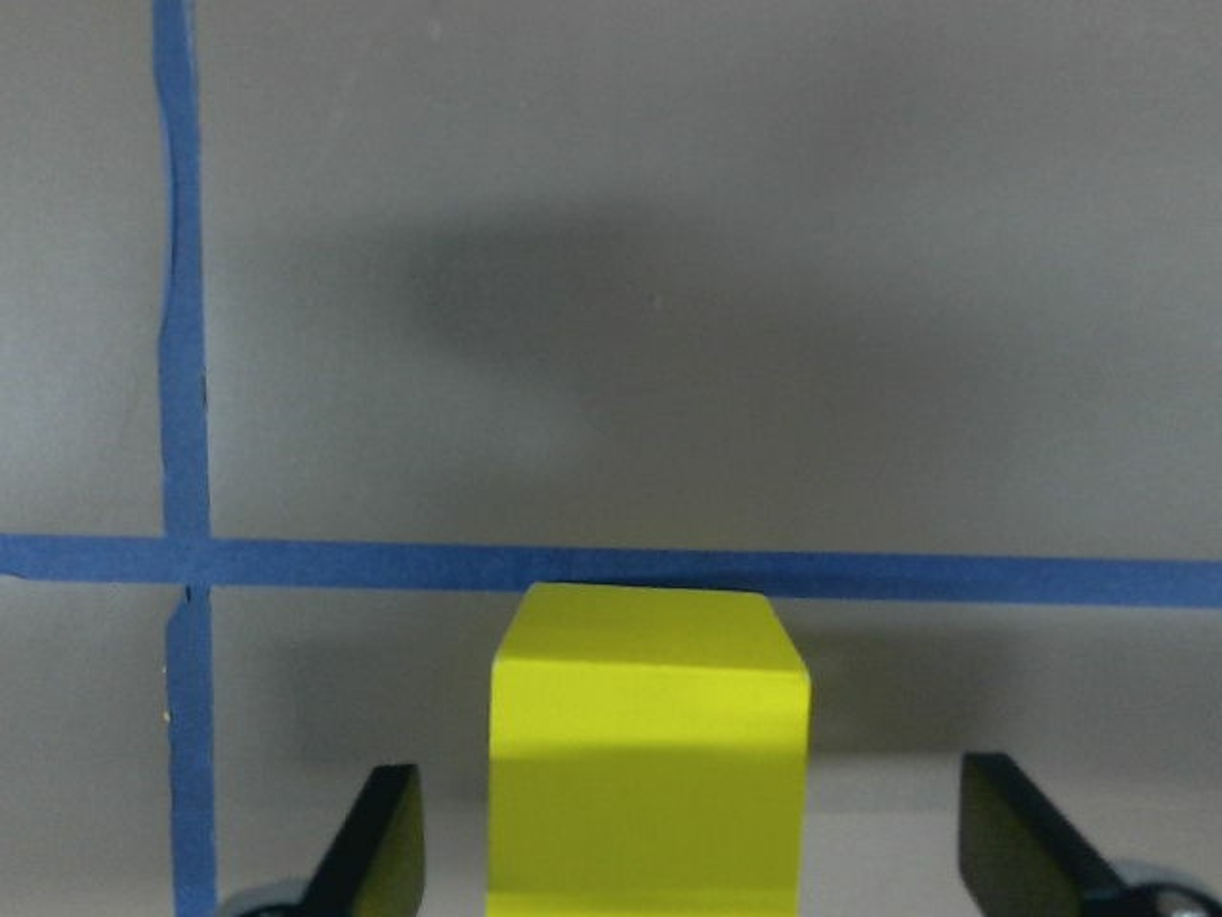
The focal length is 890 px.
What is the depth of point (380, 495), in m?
0.187
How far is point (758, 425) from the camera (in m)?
0.184
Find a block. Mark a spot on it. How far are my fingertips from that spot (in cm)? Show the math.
Where the fingertips would meet: at (684, 779), depth ~ 16.0 cm
Block: at (652, 707), depth ~ 13.2 cm
Forward = object depth - fingertip depth = 13.2 - 16.0 = -2.8 cm
Right of the fingertips ~ -0.7 cm
Down from the fingertips ~ -2.1 cm
Straight-line distance = sqrt(forward**2 + right**2 + down**2) = sqrt((-2.8)**2 + (-0.7)**2 + (-2.1)**2) = 3.6 cm
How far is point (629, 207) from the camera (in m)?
0.180
